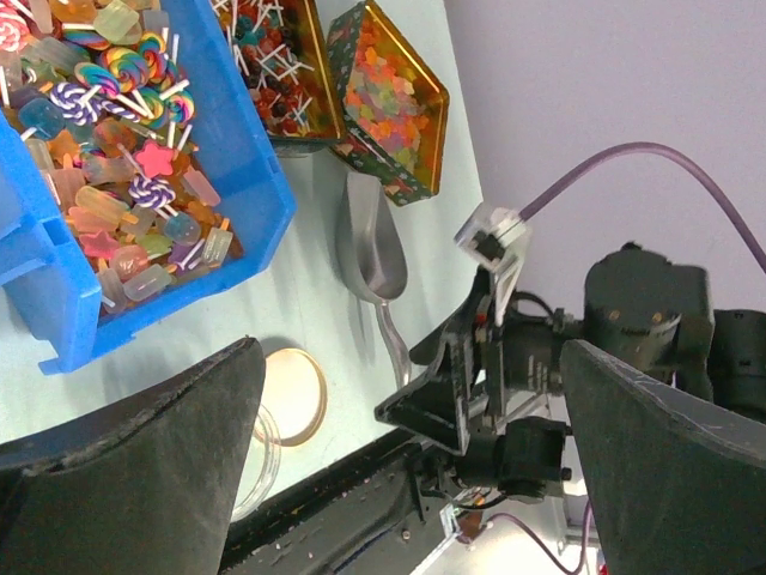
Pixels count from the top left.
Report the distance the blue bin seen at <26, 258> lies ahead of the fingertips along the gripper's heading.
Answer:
Around 8.5 cm forward.
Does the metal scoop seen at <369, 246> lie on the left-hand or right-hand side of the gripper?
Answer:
I'm going with left.
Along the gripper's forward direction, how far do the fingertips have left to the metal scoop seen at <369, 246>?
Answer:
30.9 cm from the fingertips.
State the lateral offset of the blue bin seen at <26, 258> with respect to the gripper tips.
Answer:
Approximately 18.3 cm to the left.
